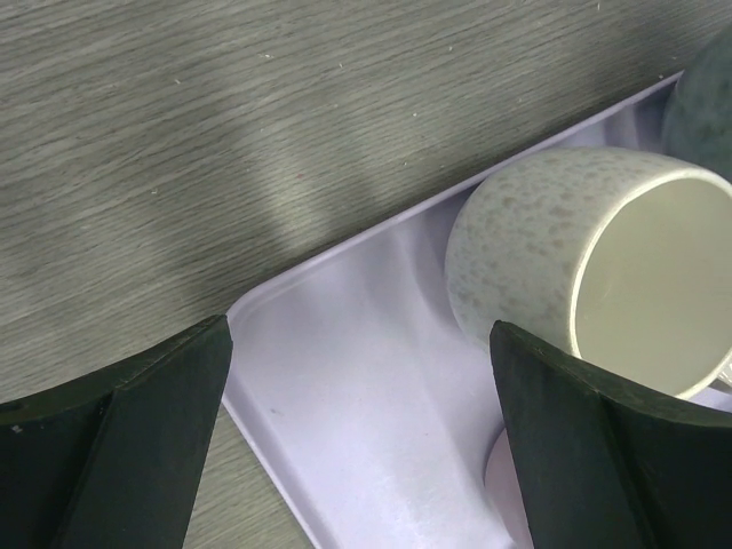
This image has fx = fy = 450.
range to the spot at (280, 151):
0.182 m
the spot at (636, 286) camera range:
0.184 m
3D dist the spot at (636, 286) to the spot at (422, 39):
0.137 m
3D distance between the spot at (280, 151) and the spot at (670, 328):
0.168 m
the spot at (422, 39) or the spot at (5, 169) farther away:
the spot at (422, 39)
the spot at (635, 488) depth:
0.070 m
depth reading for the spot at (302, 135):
0.184 m
